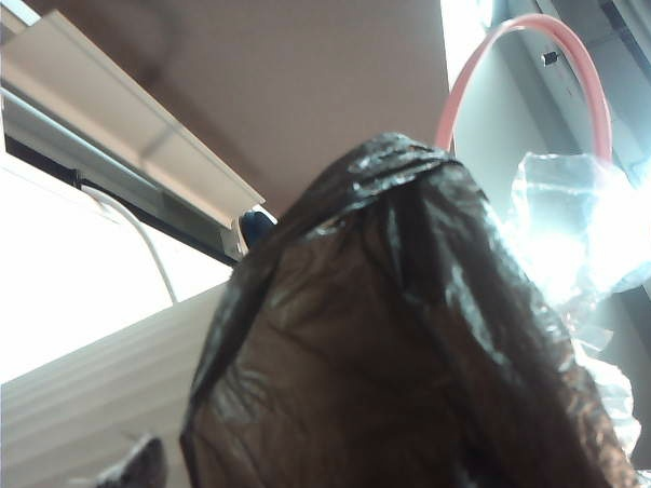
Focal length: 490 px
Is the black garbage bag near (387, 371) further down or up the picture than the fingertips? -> Up.
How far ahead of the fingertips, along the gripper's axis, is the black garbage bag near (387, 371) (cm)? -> 1.4 cm.
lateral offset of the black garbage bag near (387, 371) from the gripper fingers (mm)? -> Right by 16 mm.
